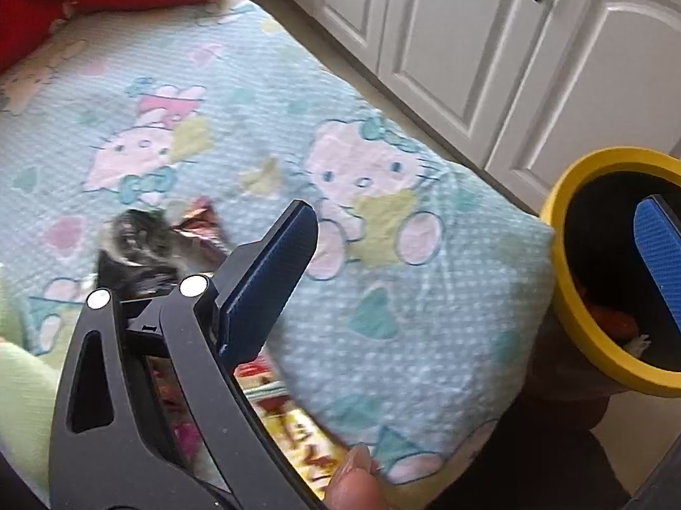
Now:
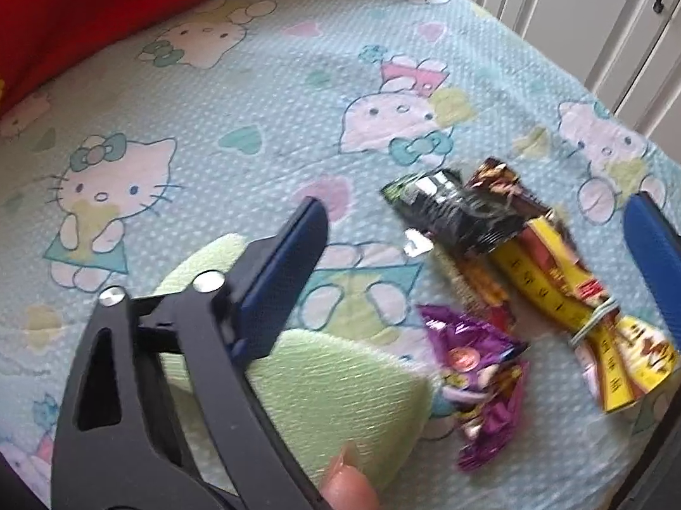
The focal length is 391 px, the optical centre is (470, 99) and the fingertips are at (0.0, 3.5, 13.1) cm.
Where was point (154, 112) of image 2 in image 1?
out of view
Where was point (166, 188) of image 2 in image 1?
out of view
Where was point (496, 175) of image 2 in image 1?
[196, 217]
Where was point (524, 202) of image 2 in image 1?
[210, 250]
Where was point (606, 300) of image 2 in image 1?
[268, 383]
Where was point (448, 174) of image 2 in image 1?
[141, 215]
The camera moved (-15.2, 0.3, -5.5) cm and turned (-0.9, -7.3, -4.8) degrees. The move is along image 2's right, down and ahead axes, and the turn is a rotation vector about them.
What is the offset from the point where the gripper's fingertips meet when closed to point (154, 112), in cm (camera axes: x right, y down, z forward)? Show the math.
Same point in image 1: out of view, so can't triangulate
Estimated depth ≈ 21.2 cm
Right of the camera ≈ -22.6 cm
Down from the camera ≈ 0.9 cm
From the fingertips = (right, down, depth) - fingertips = (-22.6, 0.9, 21.2) - (0.0, 3.5, 13.1) = (-22.6, -2.6, 8.1) cm
Is that point where the fingertips would close? no
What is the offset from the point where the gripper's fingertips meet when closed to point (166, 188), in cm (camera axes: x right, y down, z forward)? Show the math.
Same point in image 1: out of view, so can't triangulate
Estimated depth ≈ 17.9 cm
Right of the camera ≈ -18.4 cm
Down from the camera ≈ 5.4 cm
From the fingertips = (right, down, depth) - fingertips = (-18.4, 5.4, 17.9) - (0.0, 3.5, 13.1) = (-18.4, 1.9, 4.8) cm
Is that point where the fingertips would close? no
